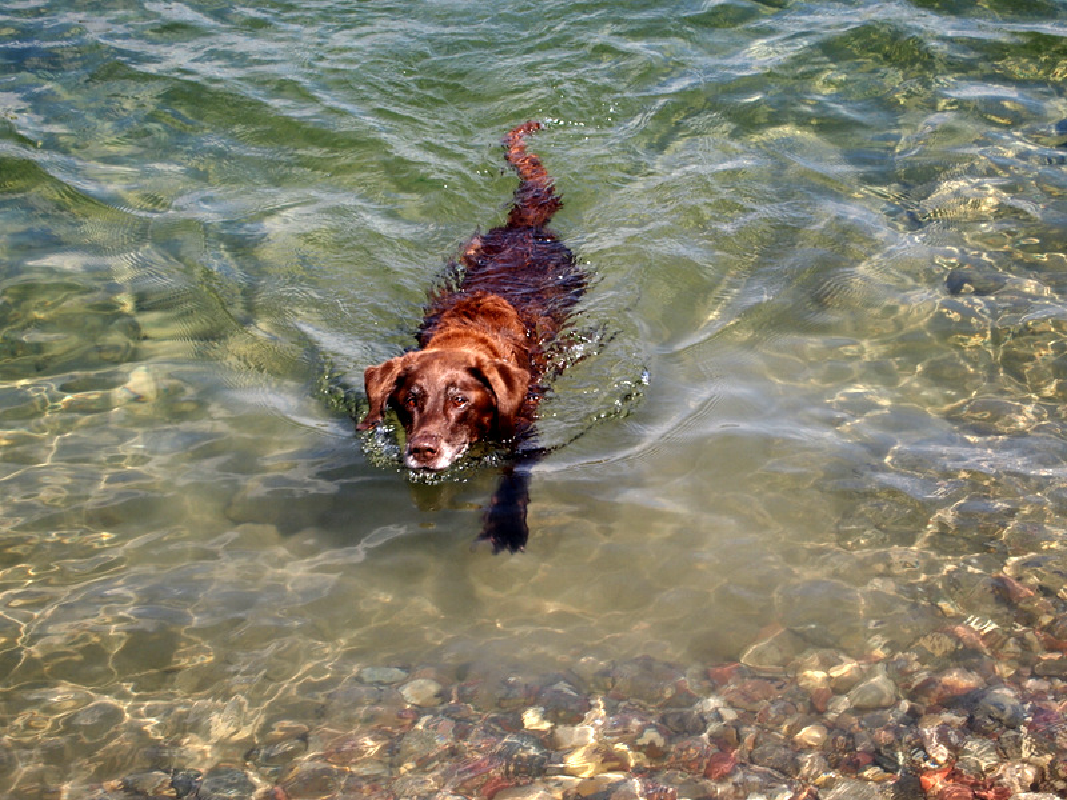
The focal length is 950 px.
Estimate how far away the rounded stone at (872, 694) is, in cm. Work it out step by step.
Opposite edges: (847, 695), (896, 695)
Real span ≈ 20.3 cm
Span in pixels = 896 − 847 = 49 px
Depth = focal length × real span / span in pixels = 950 × 20.3 / 49 = 393.6 cm
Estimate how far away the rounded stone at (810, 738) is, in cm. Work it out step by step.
Opposite edges: (792, 737), (827, 737)
Real span ≈ 13.8 cm
Span in pixels = 827 − 792 = 35 px
Depth = focal length × real span / span in pixels = 950 × 13.8 / 35 = 374.6 cm
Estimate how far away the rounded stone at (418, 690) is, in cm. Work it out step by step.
Opposite edges: (399, 691), (441, 691)
Real span ≈ 17.8 cm
Span in pixels = 441 − 399 = 42 px
Depth = focal length × real span / span in pixels = 950 × 17.8 / 42 = 402.6 cm
